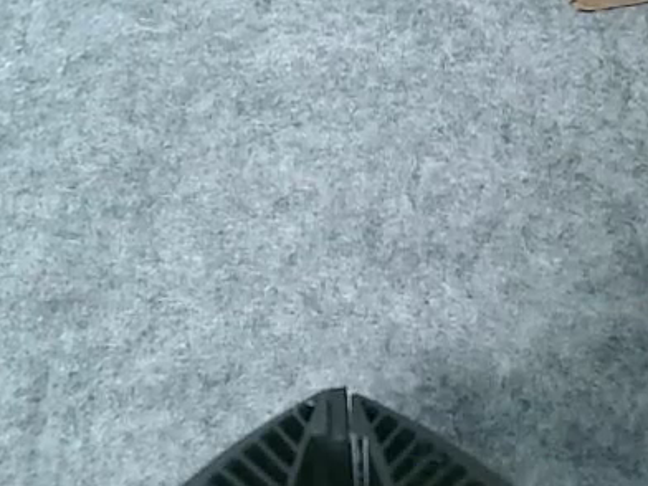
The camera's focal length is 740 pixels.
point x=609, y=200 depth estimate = 186 millimeters
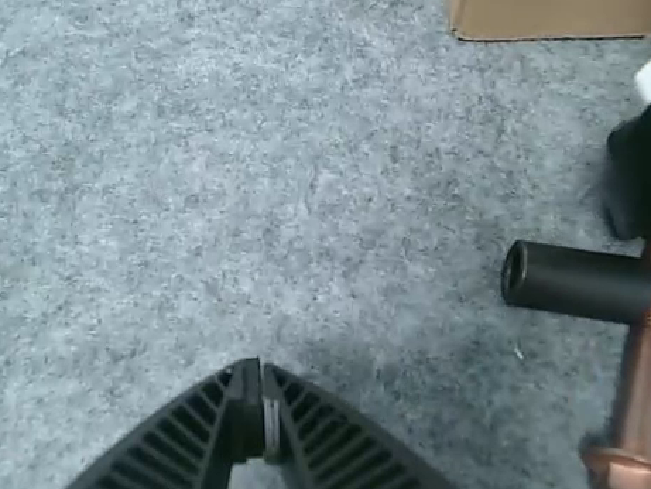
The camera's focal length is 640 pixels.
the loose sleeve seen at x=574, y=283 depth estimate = 166 millimeters
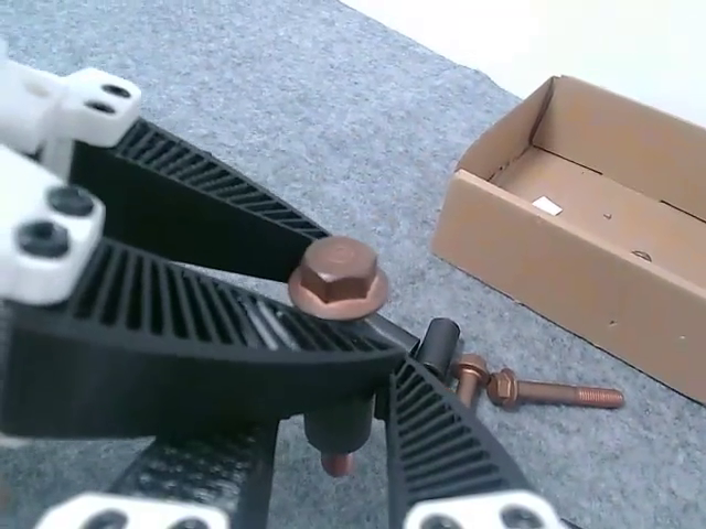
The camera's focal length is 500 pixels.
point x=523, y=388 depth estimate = 262 millimeters
